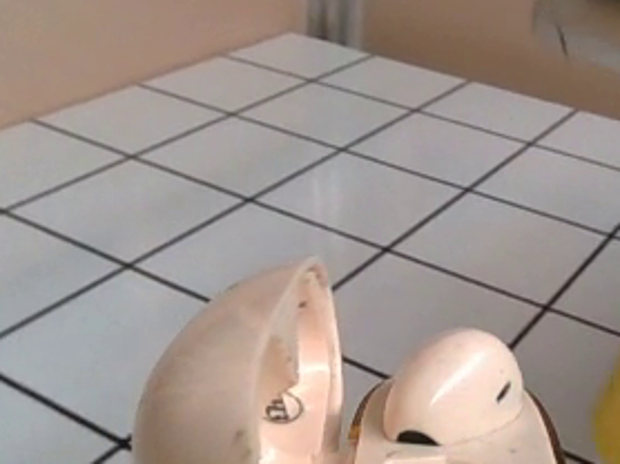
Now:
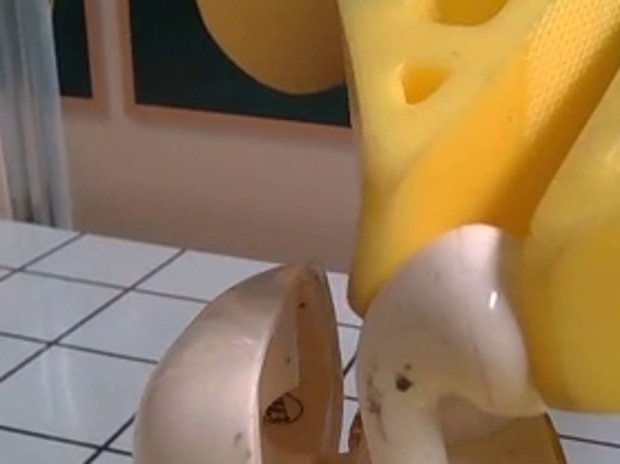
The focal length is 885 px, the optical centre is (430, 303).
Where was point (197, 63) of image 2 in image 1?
out of view
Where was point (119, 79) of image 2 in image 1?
out of view
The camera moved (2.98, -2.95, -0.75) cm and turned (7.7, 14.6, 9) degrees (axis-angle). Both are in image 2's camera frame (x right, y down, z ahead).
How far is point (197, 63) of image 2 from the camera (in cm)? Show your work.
Same point in image 1: out of view, so can't triangulate
Depth ≈ 77.8 cm
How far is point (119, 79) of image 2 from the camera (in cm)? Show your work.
Same point in image 1: out of view, so can't triangulate
Depth ≈ 80.0 cm
